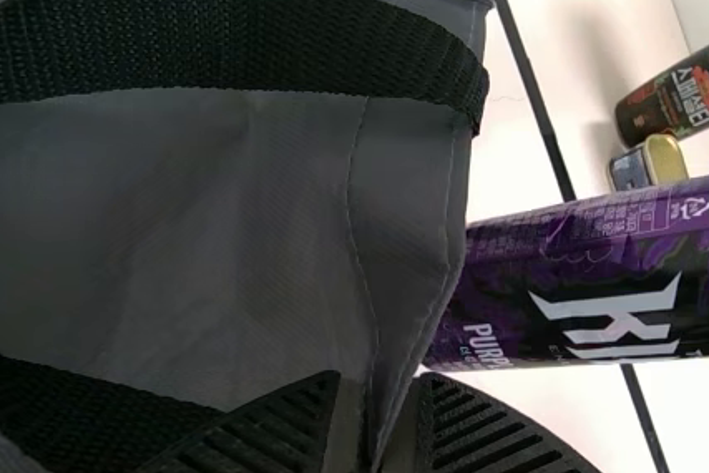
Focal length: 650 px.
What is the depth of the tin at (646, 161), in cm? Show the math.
Real size ≈ 6.4 cm
Edges: (610, 167), (683, 156)
Size in pixels = √((683 - 610)² + (167 - 156)²) = 74 px
Depth = focal length × real size / size in pixels = 650 × 6.4 / 74 = 56.2 cm
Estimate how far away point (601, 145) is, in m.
0.622
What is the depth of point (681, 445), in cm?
60.9
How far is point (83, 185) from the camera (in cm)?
20.7
